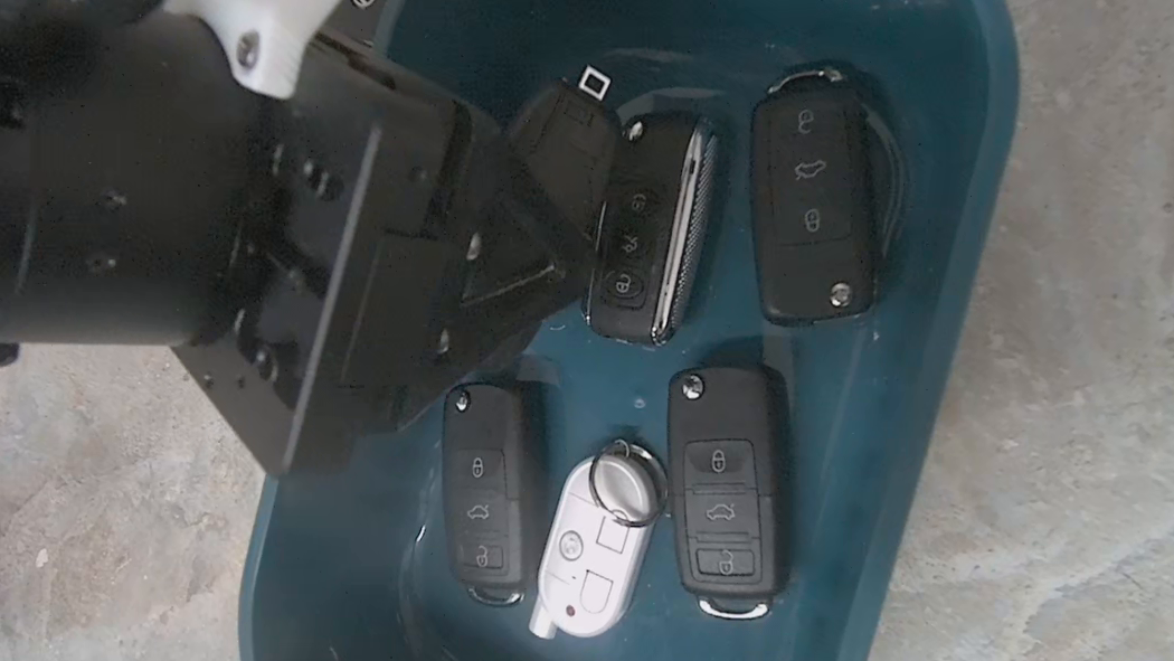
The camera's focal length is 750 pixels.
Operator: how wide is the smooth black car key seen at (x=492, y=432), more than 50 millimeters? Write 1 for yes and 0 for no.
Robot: 0
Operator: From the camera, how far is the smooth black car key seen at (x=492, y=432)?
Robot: Estimated at 9.8 inches.
